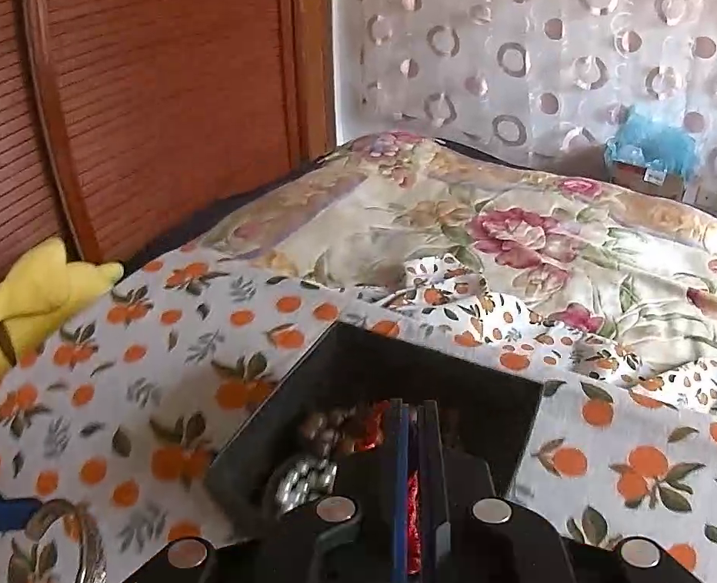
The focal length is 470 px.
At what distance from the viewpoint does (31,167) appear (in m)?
0.732

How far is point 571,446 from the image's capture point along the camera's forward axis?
0.259 metres

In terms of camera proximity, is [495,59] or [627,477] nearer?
[627,477]

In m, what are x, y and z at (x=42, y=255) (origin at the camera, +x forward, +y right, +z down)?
(0.599, -0.479, -0.055)

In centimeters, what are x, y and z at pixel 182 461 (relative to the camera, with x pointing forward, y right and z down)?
(27.4, -11.4, 10.6)

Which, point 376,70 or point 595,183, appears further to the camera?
point 376,70

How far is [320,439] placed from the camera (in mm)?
244

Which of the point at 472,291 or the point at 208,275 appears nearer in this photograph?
the point at 208,275

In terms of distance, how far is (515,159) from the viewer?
197.5 cm

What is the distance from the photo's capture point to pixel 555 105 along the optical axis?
1751 mm

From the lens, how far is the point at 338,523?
0.248 ft

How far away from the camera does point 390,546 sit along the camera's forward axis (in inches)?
2.96

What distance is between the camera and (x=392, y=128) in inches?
87.72

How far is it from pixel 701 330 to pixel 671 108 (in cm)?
127.2

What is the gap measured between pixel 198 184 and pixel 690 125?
5.871 ft

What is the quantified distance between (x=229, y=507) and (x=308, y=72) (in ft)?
4.312

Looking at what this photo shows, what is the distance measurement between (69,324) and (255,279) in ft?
0.627
